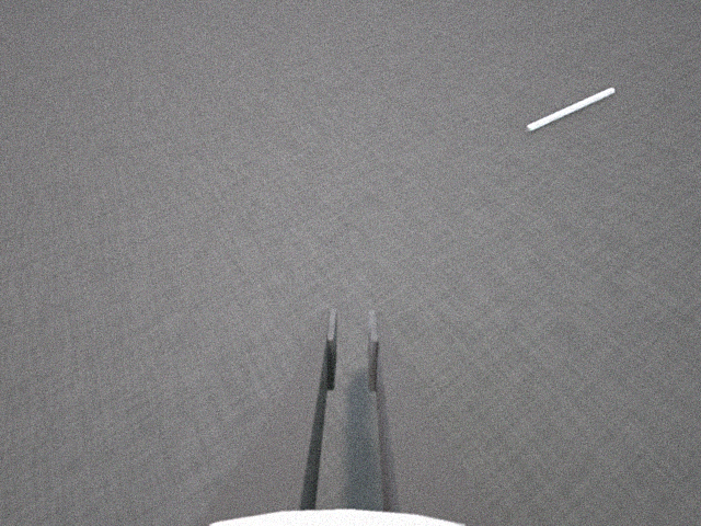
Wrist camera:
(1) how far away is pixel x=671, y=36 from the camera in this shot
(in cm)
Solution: around 29.2 centimeters
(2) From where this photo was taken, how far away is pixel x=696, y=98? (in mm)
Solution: around 235 millimeters
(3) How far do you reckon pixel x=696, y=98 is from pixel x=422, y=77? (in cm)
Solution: around 18.1 centimeters
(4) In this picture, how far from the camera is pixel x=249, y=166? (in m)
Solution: around 0.239 meters
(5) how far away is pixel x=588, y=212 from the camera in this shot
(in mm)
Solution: around 183 millimeters
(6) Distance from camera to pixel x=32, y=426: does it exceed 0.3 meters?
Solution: no
